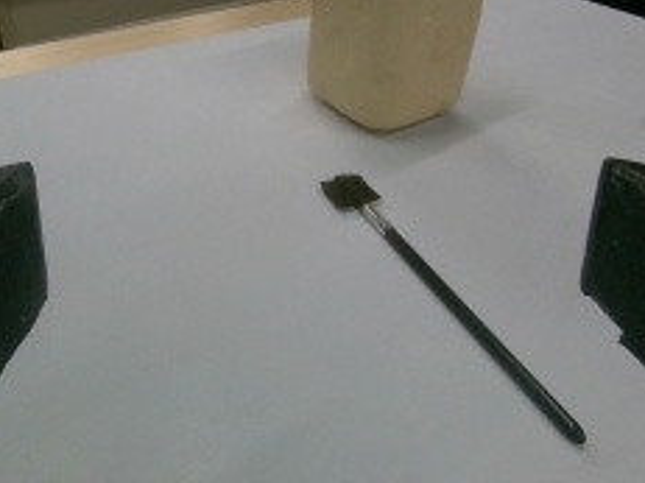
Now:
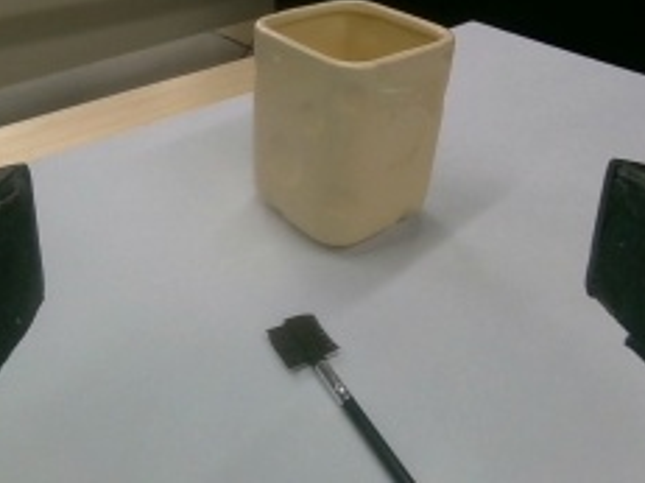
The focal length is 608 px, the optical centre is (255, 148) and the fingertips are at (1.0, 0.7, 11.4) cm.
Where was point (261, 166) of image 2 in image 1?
[313, 63]
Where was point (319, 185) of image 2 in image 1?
[369, 70]
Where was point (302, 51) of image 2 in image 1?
out of view
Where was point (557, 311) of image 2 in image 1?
[576, 191]
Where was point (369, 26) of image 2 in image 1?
out of view
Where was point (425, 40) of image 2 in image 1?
out of view
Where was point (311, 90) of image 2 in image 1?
out of view
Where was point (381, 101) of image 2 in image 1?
out of view
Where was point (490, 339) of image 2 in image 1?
[513, 202]
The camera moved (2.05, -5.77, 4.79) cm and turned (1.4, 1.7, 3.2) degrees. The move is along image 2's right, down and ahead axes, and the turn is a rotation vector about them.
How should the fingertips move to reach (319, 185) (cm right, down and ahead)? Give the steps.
In image 1: (369, 70)
Lens distortion: small
Corrected for the turn = (369, 70) rotated by (-1.4, -1.7, -3.2) degrees = (346, 80)
Shift in y = 80 - 185 = -105 px
Pixels from centre = 80 - 148 = -68 px
Depth = (focal length · move down - pixels from centre · move ahead) / shift = (608 · (-5.77) - (-68) · 4.79) / (-105) = (-3508.16 - (-325.72)) / (-105) = -3182.44 / (-105) = 30.3 cm
Right of the camera = (x - centre x) · depth / focal length = (319 - 255) · 30.3 / 608 = 3.2 cm
Down from the camera = (y - centre y) · depth / focal length = (185 - 148) · 30.3 / 608 = 1.8 cm
From the fingertips = (right, down, depth) - fingertips = (3.2, 1.8, 30.3) - (1.0, 0.7, 11.4) = (2.2, 1.1, 18.9) cm
Between the fingers? no
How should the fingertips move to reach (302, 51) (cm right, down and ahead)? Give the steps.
In image 1: out of view, so can't triangulate
Depth ≈ 27.9 cm
Right of the camera = (x - centre x) · depth / focal length = (302 - 255) · 27.9 / 608 = 2.2 cm
Down from the camera = (y - centre y) · depth / focal length = (51 - 148) · 27.9 / 608 = -4.5 cm
From the fingertips = (right, down, depth) - fingertips = (2.2, -4.5, 27.9) - (1.0, 0.7, 11.4) = (1.2, -5.2, 16.5) cm
Between the fingers? no
